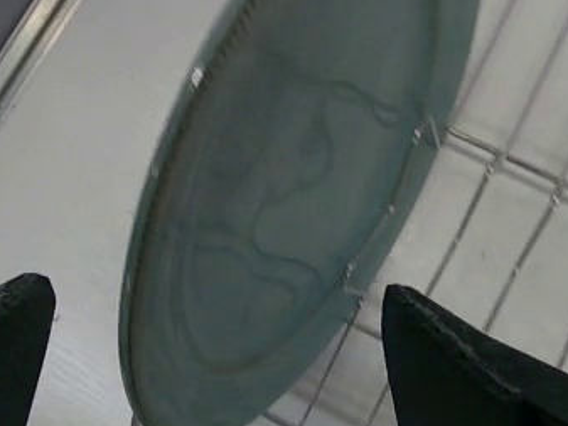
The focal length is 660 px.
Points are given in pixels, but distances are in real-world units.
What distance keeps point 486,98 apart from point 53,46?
243mm

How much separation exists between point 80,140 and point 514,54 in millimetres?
242

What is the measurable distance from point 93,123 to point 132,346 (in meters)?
0.233

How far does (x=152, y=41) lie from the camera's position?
1.209 ft

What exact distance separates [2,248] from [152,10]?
0.159 metres

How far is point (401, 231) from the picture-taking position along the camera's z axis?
14.16 inches

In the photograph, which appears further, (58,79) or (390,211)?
(58,79)

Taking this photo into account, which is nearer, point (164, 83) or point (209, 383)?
point (209, 383)

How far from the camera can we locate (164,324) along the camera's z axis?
17.4 centimetres

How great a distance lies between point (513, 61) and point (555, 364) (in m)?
0.162

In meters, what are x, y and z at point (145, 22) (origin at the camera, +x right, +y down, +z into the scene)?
(-0.078, -0.107, 0.369)

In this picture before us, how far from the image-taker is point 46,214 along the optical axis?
1.204 feet

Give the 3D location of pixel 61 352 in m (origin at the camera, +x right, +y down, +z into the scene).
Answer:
(-0.126, 0.079, 0.364)

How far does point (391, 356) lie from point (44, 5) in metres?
0.325

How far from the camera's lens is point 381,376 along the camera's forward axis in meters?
0.358

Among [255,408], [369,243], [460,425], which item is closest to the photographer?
[460,425]

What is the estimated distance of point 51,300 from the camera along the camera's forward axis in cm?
14.8

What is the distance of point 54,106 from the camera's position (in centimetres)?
36.9

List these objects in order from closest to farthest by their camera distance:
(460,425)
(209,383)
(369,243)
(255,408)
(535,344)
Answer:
(460,425), (209,383), (255,408), (369,243), (535,344)

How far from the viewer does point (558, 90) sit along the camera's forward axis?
36.0cm

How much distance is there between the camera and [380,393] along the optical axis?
357 millimetres

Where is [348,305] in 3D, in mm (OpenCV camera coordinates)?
(32, 47, 336)

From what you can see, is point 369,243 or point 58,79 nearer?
point 369,243
